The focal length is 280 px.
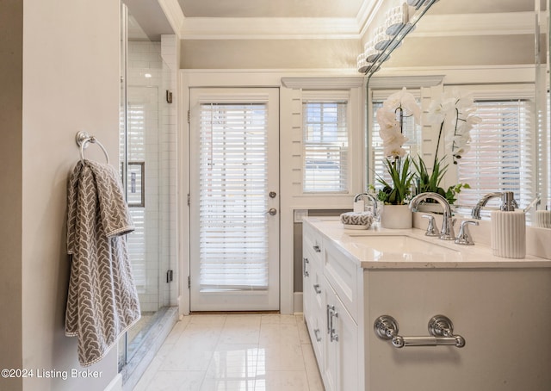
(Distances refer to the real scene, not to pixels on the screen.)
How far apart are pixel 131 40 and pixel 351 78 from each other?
1.74 metres

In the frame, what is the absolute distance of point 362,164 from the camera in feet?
7.76

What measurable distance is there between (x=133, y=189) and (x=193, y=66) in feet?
3.90

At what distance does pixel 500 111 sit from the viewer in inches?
40.1

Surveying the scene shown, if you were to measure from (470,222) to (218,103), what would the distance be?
6.60ft

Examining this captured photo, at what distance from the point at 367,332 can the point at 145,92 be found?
2084 mm

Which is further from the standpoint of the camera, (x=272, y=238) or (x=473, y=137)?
(x=272, y=238)

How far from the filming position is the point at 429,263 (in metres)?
0.77

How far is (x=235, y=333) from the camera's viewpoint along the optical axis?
205cm

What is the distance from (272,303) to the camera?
2.40m

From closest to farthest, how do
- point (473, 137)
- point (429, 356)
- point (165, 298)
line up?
point (429, 356)
point (473, 137)
point (165, 298)

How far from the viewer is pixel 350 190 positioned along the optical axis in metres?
2.38

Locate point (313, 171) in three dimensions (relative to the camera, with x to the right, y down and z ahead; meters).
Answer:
(0.33, -0.20, 2.40)

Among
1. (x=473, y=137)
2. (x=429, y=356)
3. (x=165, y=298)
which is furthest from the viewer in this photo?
(x=165, y=298)

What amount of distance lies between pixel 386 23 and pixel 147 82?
67.2 inches

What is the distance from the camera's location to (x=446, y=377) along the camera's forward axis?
0.77 m

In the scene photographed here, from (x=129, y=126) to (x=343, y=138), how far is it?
1653 millimetres

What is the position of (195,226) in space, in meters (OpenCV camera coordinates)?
(-0.68, 0.27, 2.39)

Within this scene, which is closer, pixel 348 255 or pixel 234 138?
pixel 348 255

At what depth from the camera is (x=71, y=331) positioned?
92 cm

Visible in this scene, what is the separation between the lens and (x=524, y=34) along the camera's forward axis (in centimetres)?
92

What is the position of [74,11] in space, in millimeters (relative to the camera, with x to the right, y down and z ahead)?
(-729, -667, 1013)

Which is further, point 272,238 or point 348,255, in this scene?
point 272,238
